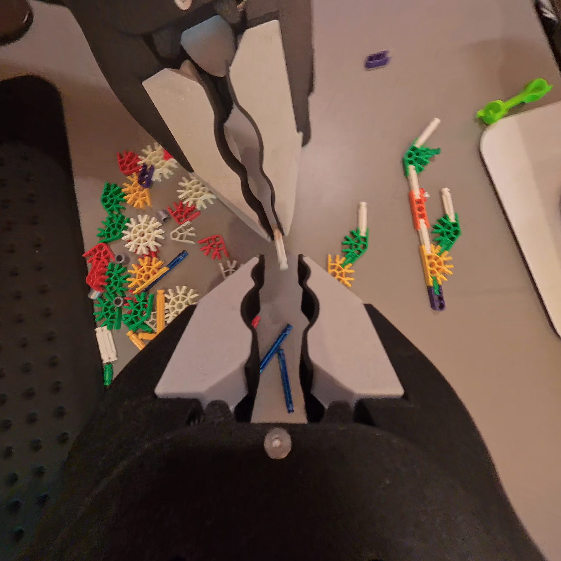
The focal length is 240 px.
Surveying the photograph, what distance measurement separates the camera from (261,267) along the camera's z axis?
0.437 ft

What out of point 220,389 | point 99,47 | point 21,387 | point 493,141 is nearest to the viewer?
point 220,389

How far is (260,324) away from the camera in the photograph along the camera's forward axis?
0.724 ft

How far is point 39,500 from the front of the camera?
0.191m

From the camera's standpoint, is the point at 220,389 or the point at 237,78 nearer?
the point at 220,389

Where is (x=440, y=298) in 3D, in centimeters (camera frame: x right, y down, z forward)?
(14.5, 1.6, 21.4)

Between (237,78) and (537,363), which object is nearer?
(237,78)

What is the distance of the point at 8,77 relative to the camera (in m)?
0.256

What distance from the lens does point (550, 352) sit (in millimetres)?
208

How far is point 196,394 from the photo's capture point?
0.062 meters

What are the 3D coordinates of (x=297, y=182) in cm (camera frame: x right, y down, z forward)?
(1.7, -9.7, 23.4)

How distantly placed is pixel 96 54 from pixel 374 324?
0.156m

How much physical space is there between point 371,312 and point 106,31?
0.501 feet

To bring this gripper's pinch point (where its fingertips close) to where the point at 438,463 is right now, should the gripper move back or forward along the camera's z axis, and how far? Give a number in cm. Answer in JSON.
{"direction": "back", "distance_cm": 10.3}

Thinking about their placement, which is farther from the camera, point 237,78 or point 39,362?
point 39,362

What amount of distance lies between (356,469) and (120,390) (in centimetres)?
6.0

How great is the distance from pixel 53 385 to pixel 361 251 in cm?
29.5

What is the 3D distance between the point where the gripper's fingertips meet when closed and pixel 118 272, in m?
0.171

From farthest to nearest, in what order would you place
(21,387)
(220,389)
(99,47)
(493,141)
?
(493,141)
(21,387)
(99,47)
(220,389)

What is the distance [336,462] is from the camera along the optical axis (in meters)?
0.047

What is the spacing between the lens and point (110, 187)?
23.6cm

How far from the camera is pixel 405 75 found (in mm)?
240

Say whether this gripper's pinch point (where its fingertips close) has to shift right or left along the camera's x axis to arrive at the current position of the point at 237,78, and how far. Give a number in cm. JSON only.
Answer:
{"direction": "left", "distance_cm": 1.9}

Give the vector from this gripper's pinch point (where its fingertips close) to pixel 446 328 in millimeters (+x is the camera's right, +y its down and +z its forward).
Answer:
(150, 58, 61)

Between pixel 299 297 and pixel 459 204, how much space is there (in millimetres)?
177

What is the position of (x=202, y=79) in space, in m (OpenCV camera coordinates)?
(-0.035, -0.090, 0.106)

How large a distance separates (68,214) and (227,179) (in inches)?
7.91
